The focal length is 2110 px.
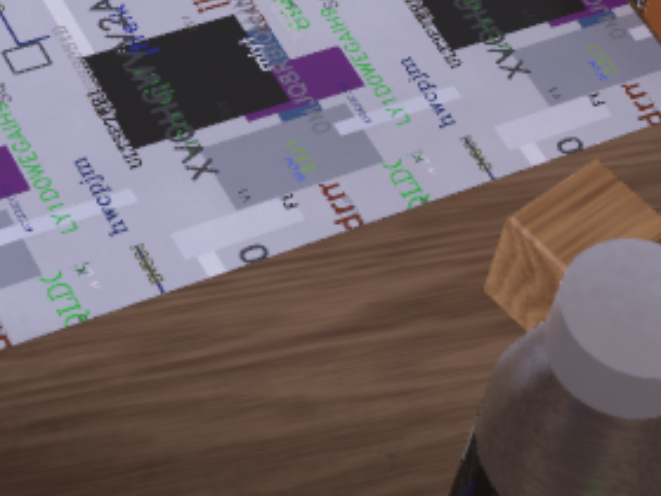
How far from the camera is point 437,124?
53.4 cm

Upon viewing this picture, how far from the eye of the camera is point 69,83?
1.725 feet

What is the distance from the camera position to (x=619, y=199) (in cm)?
48.8

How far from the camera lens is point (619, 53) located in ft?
1.831

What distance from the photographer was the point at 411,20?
55.5cm

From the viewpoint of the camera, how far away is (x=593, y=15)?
0.565 meters

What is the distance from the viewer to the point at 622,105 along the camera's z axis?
1.795 feet
